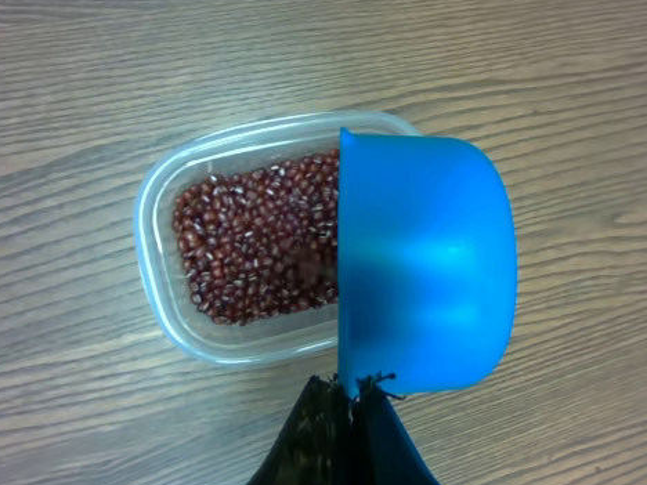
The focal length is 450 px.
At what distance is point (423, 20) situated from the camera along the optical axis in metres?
0.31

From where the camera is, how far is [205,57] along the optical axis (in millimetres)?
293

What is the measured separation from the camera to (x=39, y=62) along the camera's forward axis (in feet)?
0.92

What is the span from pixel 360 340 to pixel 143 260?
15.3 centimetres

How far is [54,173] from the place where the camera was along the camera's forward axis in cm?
28.2

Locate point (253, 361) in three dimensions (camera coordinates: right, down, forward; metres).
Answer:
(-0.034, 0.059, 0.226)

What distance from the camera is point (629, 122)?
13.11 inches

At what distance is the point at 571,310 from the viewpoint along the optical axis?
327 mm

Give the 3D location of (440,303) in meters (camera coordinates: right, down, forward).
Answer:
(0.025, 0.013, 0.095)

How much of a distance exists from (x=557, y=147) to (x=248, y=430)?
0.30m

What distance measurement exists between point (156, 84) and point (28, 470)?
9.73 inches

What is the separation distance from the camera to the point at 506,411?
12.61 inches

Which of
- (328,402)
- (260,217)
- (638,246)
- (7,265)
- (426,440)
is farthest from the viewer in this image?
(638,246)

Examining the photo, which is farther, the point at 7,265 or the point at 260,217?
the point at 7,265

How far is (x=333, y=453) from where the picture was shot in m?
0.07

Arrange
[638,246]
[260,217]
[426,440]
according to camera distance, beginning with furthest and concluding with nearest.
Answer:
[638,246] → [426,440] → [260,217]

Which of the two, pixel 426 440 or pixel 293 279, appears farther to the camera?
pixel 426 440

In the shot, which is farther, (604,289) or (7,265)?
(604,289)

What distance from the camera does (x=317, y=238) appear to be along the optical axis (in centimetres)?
25.8

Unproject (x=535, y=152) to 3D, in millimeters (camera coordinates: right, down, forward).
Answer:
(158, -67, 323)

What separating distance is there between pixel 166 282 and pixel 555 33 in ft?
1.06

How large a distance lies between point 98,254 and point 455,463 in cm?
27.9

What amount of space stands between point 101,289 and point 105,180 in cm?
6.7
